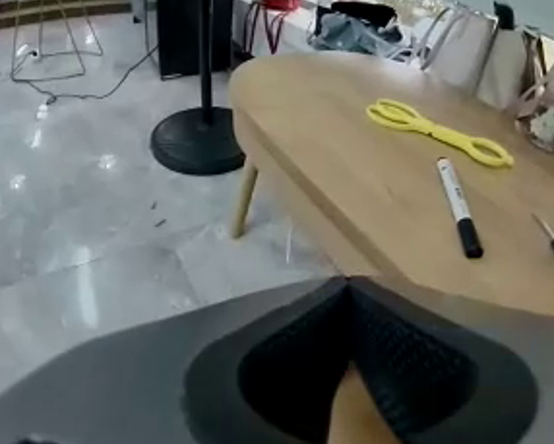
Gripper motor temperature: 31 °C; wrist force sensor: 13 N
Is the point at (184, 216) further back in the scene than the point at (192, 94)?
nope

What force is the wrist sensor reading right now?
The wrist force sensor is reading 13 N.

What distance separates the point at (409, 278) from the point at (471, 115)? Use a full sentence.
Between the point at (409, 278) and the point at (471, 115), the distance is 41.0 centimeters.

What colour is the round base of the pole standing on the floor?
Black

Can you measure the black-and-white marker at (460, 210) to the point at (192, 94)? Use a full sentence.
Between the black-and-white marker at (460, 210) and the point at (192, 94), the distance is 134.8 centimeters.

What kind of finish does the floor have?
Glossy, reflective tiles

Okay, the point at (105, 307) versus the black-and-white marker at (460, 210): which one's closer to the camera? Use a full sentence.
Between the point at (105, 307) and the black-and-white marker at (460, 210), the one that comes first in depth is the black-and-white marker at (460, 210).

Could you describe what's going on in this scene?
A light wooden table stands on a shiny tiled floor, with a yellow object with a loop at each end and a marker lying on it. Behind it are several bags and a round black base with a pole. Part of a dark gripper fills the bottom of the view.

